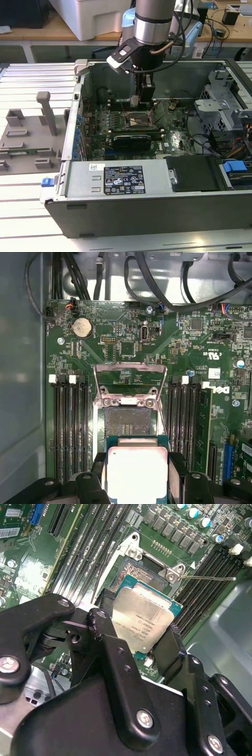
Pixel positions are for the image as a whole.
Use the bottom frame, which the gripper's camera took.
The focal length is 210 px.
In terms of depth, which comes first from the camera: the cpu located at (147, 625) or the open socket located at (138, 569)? the cpu
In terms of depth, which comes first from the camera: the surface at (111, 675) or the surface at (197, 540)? the surface at (111, 675)
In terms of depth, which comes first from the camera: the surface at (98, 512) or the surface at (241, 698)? the surface at (241, 698)
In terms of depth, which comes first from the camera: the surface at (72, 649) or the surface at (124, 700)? the surface at (124, 700)
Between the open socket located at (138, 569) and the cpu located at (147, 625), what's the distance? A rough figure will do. 9 centimeters
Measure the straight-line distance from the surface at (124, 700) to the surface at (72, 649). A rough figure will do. 6 centimeters
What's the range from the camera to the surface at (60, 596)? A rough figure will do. 11 centimeters
